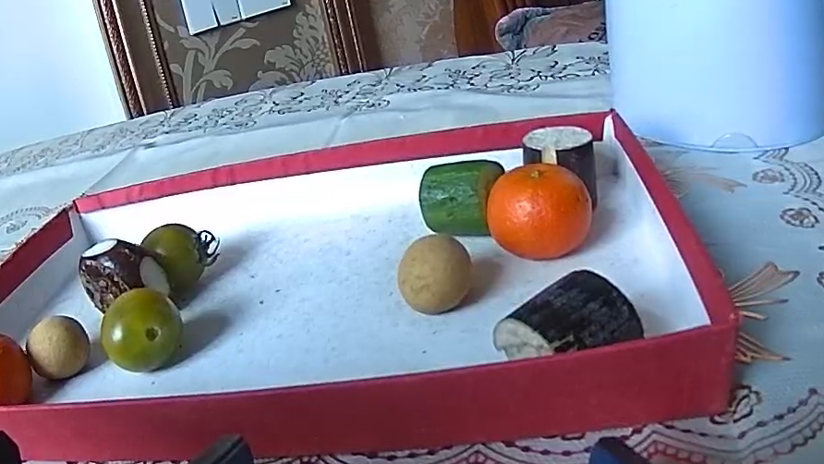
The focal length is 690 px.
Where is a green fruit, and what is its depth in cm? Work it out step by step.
Position in the image: (141, 326)
Opposite edges: (141, 287), (141, 371)
Apparent span = 371 - 287 = 84 px
True span ≈ 3.4 cm
Depth = focal length * true span / apparent span = 690 * 3.4 / 84 = 27.9 cm
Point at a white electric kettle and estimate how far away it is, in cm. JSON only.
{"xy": [726, 14], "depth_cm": 33.9}
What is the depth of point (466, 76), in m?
0.59
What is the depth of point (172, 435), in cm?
21.1
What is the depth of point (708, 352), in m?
0.18
